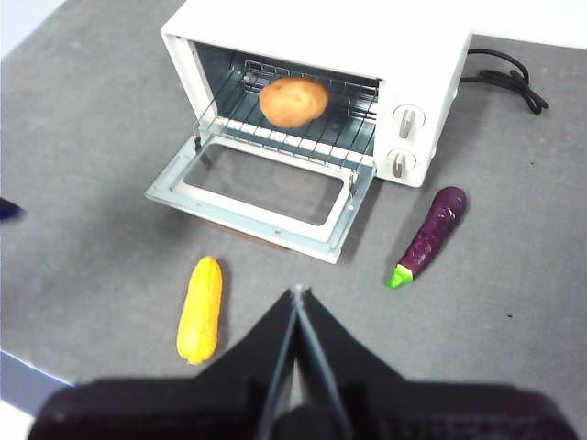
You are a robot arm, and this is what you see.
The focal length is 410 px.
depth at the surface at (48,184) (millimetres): 674
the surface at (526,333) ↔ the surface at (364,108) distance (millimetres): 349
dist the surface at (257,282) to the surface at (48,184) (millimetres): 397
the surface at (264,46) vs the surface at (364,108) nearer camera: surface at (264,46)
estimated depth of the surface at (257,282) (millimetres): 554
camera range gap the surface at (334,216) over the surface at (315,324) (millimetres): 438
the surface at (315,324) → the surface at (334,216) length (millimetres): 441
